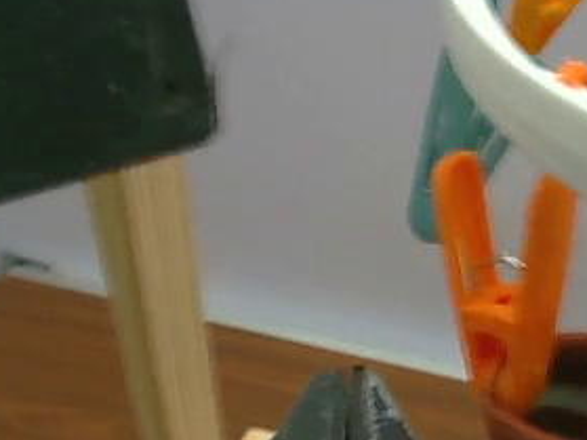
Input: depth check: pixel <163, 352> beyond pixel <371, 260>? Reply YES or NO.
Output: NO.
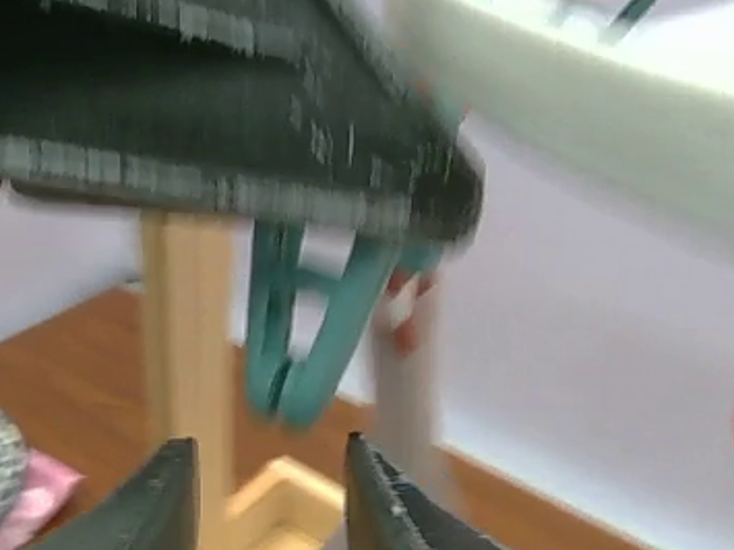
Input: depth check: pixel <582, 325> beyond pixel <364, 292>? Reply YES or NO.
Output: YES.
